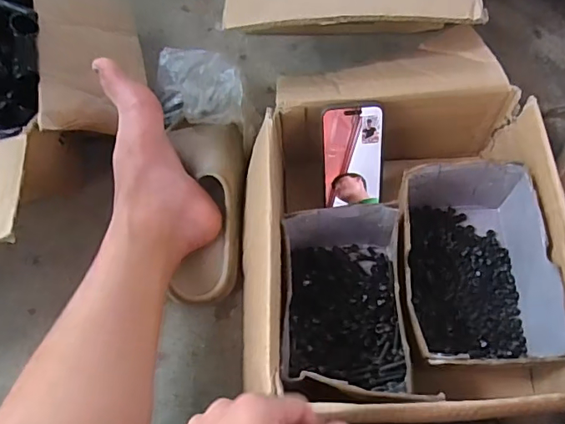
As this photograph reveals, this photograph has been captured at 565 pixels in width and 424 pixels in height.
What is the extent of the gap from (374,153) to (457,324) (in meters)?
0.214

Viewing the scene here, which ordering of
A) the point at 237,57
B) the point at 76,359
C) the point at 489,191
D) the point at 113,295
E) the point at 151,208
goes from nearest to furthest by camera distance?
1. the point at 76,359
2. the point at 113,295
3. the point at 151,208
4. the point at 489,191
5. the point at 237,57

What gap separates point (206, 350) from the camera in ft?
1.875

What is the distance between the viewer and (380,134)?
0.548m

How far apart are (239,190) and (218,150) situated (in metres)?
0.054

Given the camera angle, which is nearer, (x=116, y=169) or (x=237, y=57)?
(x=116, y=169)

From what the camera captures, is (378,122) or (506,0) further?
(506,0)

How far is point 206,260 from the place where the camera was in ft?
1.909

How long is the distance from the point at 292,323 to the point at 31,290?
323mm

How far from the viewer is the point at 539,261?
19.91 inches

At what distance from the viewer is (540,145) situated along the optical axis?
1.678ft

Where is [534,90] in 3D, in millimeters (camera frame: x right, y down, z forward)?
(364, -176, 689)

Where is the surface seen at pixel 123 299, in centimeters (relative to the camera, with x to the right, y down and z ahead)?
(-14.9, 8.2, 47.4)

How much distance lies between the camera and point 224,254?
1.899 ft

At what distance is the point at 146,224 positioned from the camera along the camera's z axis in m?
0.517

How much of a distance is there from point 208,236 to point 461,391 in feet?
1.079

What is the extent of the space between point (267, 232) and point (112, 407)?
0.659 feet

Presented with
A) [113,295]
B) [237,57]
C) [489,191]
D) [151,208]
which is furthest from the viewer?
[237,57]

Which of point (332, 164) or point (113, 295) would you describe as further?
point (332, 164)

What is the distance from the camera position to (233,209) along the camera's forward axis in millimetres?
587

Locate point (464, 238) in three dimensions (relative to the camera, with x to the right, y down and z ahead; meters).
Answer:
(0.223, 0.032, 0.590)

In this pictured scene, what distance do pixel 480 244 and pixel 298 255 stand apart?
0.222 m

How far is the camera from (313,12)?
21.95 inches
